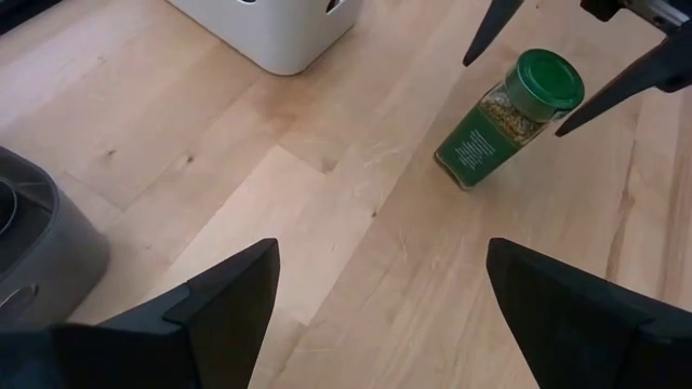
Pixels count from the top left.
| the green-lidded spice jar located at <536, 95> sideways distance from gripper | right by 9.5 centimeters |
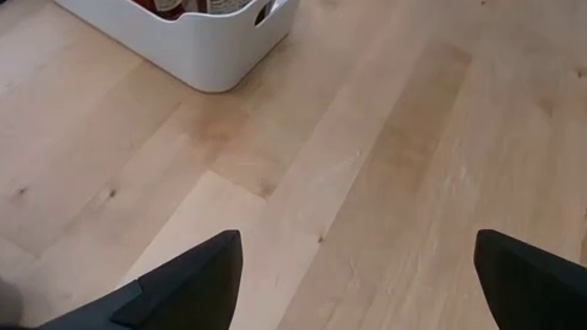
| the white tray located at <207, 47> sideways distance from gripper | left by 8.4 centimeters |
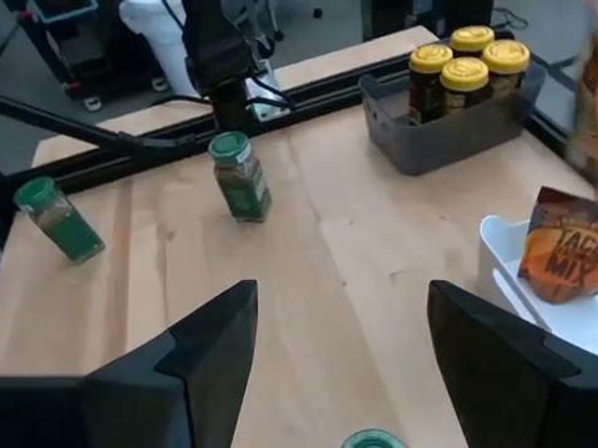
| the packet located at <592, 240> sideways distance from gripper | right by 20.8 centimeters |
